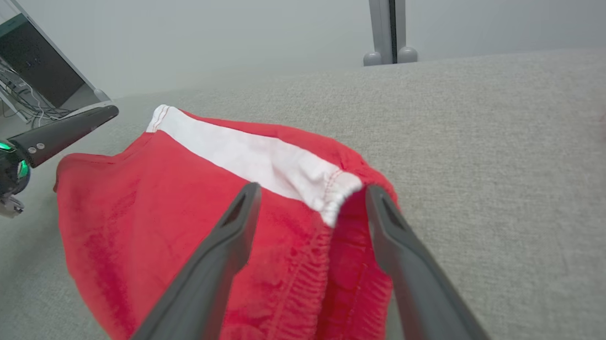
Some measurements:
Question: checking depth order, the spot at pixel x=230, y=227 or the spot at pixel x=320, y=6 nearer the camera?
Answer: spot at pixel x=230, y=227

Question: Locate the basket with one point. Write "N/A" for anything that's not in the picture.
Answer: N/A

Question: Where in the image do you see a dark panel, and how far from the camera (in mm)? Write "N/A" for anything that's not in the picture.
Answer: x=31, y=69, 1630 mm

